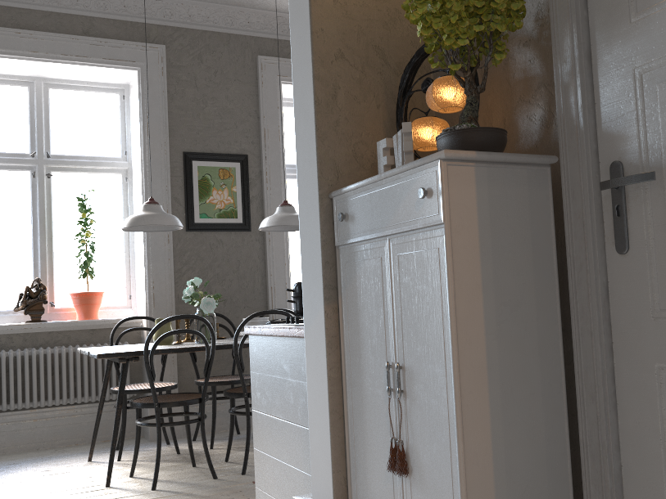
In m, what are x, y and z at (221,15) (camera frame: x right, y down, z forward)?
(-0.88, -1.86, 5.79)

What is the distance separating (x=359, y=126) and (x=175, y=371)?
11.5 feet

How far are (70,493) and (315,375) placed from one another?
2.17 meters

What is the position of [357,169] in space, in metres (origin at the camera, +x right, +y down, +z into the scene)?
(0.08, -0.26, 2.39)

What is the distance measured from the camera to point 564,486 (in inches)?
72.2

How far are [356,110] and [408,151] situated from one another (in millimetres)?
430

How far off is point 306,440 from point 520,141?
4.18 feet

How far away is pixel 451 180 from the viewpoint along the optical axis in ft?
5.80

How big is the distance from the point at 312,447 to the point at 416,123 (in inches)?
43.6

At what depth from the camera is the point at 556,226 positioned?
2001 mm

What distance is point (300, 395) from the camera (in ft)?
8.63

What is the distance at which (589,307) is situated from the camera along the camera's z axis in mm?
1815

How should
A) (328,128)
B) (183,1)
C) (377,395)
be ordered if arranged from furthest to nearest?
(183,1) → (328,128) → (377,395)

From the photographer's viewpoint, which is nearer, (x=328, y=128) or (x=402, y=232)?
(x=402, y=232)

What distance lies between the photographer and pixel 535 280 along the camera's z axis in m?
1.85

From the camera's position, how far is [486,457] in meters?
1.74

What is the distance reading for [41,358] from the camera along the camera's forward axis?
5154 mm

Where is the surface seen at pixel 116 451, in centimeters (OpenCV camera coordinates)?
(-148, 138, 496)

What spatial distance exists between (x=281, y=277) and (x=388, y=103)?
11.5 ft

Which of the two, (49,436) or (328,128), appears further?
(49,436)

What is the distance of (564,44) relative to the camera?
1888 millimetres

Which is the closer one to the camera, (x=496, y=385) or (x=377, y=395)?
(x=496, y=385)

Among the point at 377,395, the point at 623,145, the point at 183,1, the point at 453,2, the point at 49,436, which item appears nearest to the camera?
the point at 623,145
